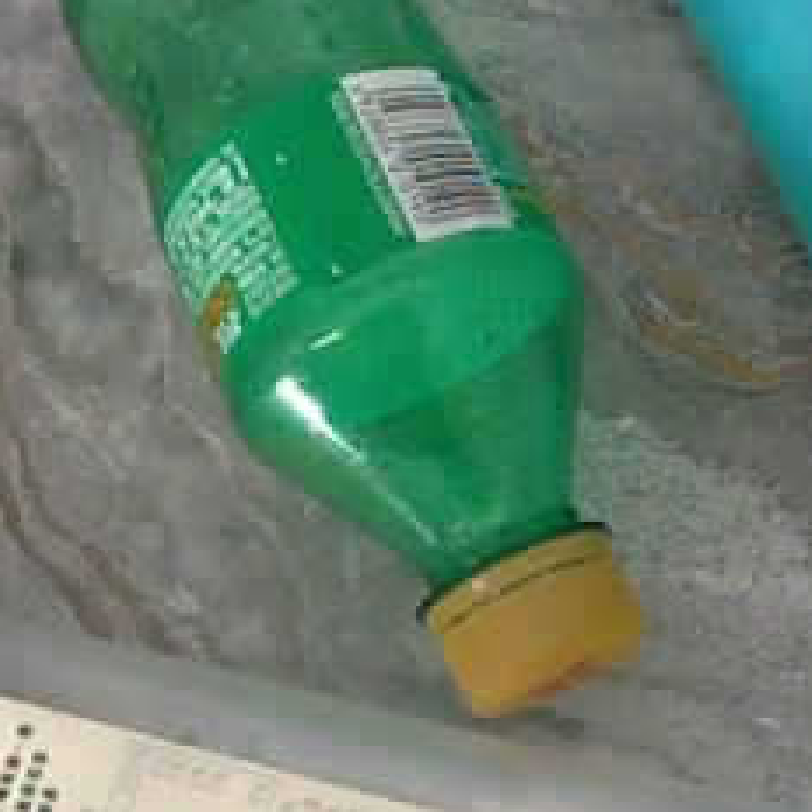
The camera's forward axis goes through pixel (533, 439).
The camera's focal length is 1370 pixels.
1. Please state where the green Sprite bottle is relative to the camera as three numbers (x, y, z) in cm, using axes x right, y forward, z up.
-2.3, 19.6, 2.3
